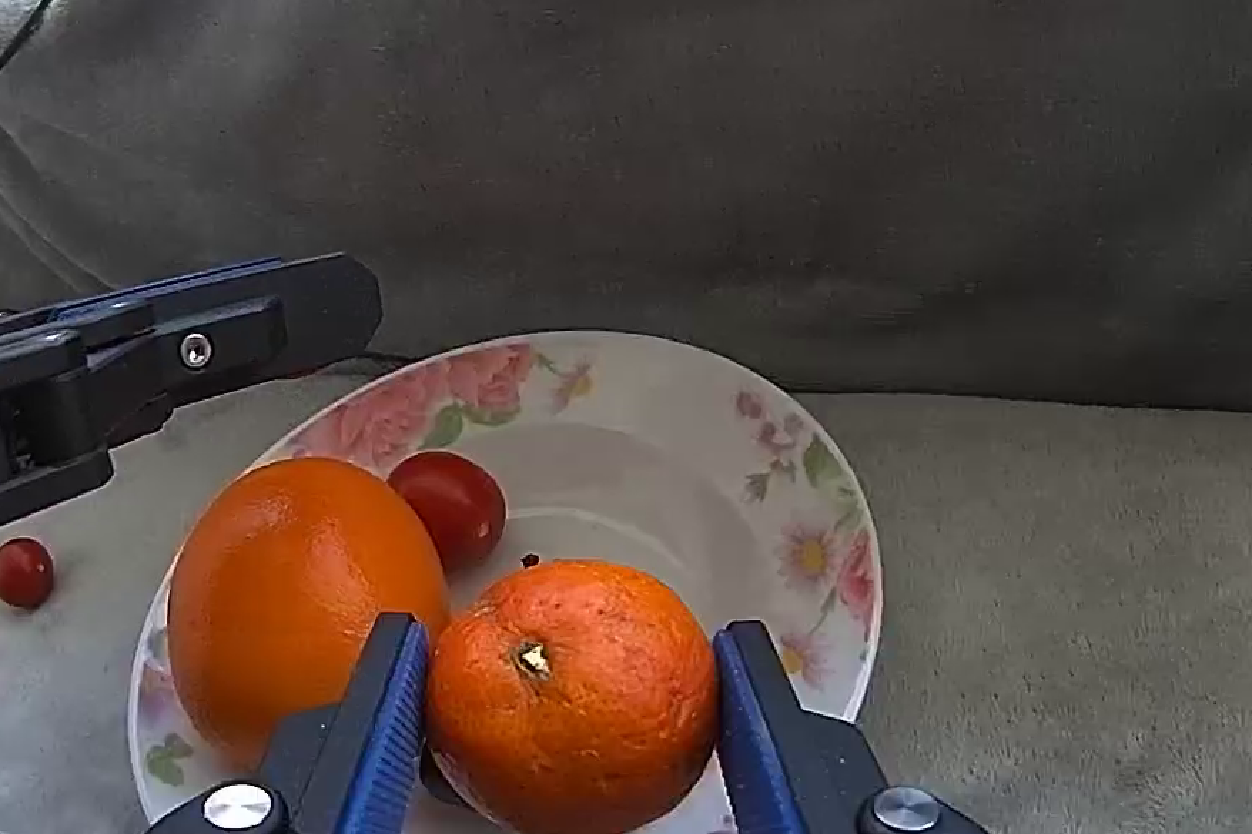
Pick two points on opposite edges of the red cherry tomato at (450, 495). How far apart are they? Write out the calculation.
Actual size ~ 3.1 cm
Edges: (423, 453), (489, 553)
Apparent size = sqrt((489 - 423)**2 + (553 - 453)**2) = 120 px
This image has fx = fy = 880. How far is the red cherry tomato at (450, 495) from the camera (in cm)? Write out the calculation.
Depth = focal length * actual size / apparent size = 880 * 3.1 / 120 = 22.7 cm
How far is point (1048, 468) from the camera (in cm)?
21.0
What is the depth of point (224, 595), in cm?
16.6
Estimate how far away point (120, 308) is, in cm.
10.9
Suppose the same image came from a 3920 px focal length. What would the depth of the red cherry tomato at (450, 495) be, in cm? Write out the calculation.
Depth = focal length * actual size / apparent size = 3920 * 3.1 / 120 = 101.3 cm
